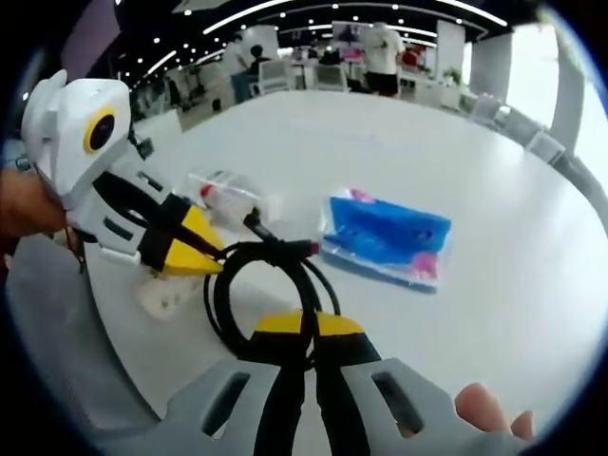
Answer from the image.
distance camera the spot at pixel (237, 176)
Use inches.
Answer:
10 inches
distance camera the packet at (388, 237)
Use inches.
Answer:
8 inches
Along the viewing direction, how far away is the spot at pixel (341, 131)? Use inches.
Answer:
18 inches
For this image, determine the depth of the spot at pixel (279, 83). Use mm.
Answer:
2315 millimetres
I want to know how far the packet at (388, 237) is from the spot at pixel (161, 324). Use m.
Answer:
0.27 metres
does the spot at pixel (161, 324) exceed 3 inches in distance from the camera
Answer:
Yep
